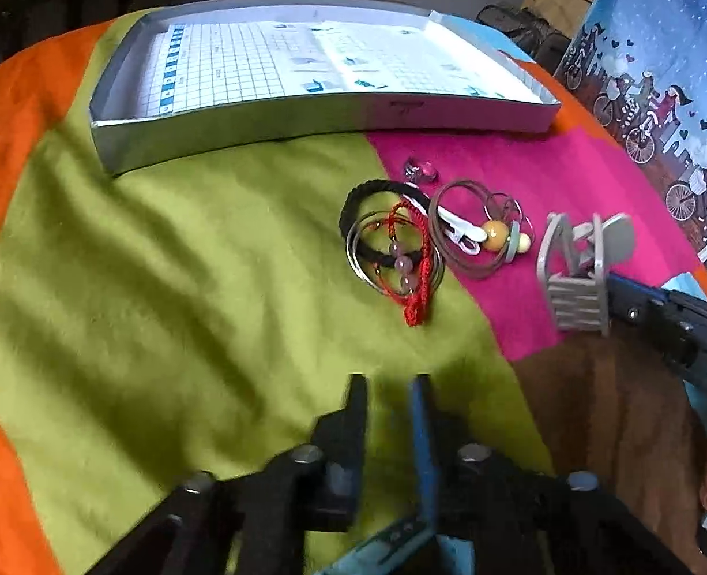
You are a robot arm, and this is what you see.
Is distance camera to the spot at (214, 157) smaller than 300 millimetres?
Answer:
yep
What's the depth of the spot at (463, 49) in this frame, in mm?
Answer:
324
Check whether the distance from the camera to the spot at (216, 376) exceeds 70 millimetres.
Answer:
yep
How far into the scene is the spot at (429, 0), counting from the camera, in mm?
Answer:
1574
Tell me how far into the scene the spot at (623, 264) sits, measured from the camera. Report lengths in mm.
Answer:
214
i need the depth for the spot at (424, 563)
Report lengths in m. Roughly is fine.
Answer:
0.10
